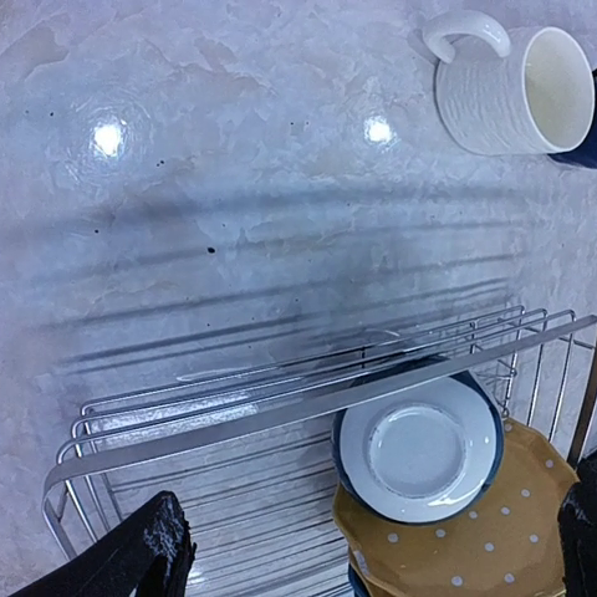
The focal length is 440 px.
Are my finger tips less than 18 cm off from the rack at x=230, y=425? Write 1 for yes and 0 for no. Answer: 1
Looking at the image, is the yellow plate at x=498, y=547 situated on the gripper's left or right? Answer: right
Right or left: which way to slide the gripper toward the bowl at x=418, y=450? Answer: right
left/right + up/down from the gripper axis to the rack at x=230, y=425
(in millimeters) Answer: left by 61 mm and down by 45 mm
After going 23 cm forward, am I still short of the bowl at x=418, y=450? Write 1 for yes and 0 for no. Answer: 0
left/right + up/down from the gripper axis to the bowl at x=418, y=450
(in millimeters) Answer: right by 29 mm and down by 93 mm
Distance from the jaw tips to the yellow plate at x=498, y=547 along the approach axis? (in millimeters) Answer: about 97 mm
